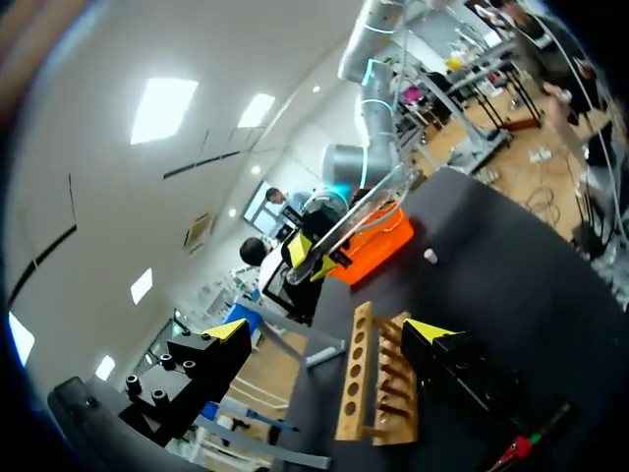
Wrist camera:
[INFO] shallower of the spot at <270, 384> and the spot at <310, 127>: the spot at <270, 384>
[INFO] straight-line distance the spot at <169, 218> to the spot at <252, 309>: 3.12 meters
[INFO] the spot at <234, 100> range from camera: 2.01 meters
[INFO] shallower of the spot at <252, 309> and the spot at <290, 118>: the spot at <252, 309>
